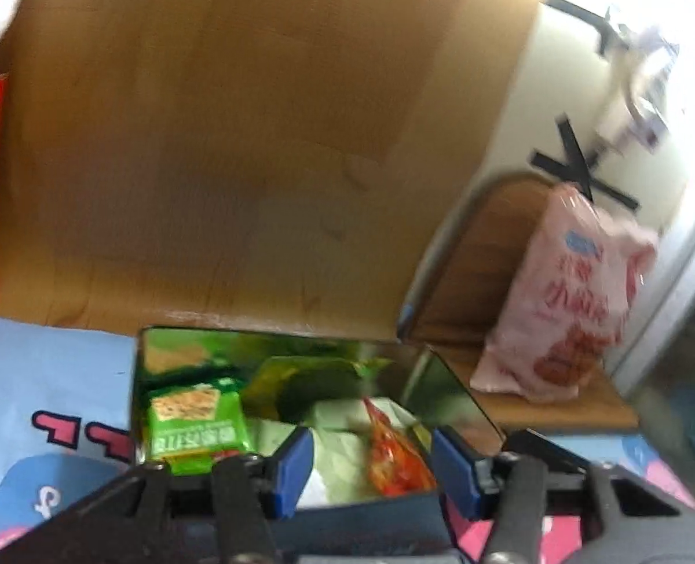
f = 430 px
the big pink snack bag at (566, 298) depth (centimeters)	40
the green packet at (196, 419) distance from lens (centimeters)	23
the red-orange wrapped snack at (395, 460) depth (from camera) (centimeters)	24
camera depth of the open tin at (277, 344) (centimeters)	26
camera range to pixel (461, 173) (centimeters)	39
